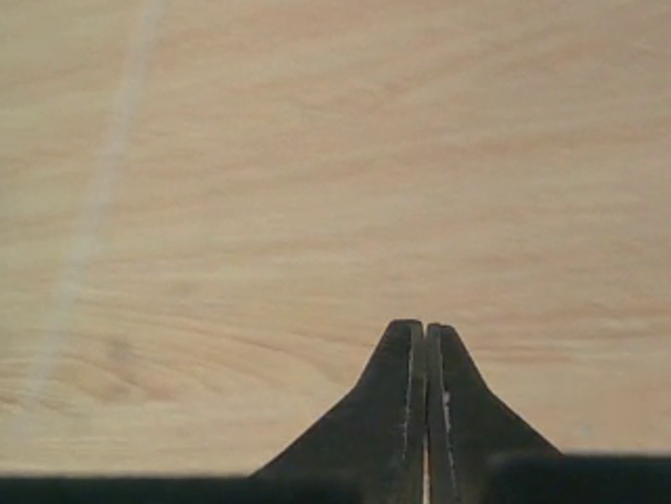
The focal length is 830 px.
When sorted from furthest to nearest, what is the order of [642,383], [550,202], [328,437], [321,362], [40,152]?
[40,152], [321,362], [550,202], [642,383], [328,437]

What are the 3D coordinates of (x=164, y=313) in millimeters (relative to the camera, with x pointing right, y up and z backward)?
(-79, -29, -401)

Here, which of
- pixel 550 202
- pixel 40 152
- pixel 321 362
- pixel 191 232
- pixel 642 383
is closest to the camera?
pixel 642 383

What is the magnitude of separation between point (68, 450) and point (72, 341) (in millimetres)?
51

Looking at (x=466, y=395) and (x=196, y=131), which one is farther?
(x=196, y=131)

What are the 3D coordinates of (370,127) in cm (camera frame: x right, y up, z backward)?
(1.6, 5.7, -37.6)

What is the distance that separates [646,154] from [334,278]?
144 mm

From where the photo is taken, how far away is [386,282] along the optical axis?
0.358 meters

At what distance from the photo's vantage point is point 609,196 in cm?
32.4

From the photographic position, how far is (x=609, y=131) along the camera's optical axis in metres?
0.329

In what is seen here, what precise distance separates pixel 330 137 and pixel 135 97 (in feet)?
0.373

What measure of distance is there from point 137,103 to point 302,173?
10.4 cm

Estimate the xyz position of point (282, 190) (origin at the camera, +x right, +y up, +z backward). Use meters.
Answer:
(-0.024, 0.029, -0.388)

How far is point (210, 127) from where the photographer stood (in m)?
0.411

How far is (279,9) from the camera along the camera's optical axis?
0.408 meters

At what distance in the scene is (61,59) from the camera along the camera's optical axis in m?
0.459

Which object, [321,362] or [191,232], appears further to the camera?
[191,232]

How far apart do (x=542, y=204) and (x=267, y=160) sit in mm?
133

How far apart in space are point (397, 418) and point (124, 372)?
1.078ft

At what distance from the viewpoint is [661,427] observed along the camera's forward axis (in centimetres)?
29.9

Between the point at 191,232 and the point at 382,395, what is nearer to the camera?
the point at 382,395

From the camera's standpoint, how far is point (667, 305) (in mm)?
307

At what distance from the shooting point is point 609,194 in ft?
1.063
